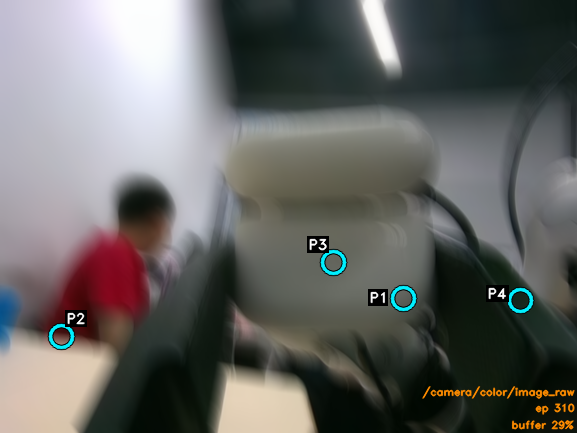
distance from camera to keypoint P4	0.063 m
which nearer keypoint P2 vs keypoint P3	keypoint P3
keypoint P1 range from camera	0.081 m
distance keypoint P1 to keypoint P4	0.024 m
